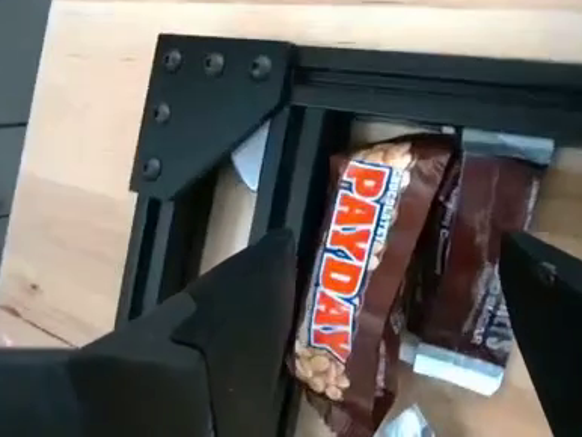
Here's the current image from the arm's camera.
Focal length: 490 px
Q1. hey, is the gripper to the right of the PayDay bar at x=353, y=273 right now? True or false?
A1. true

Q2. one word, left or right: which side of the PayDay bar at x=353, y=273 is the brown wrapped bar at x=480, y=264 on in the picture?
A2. right

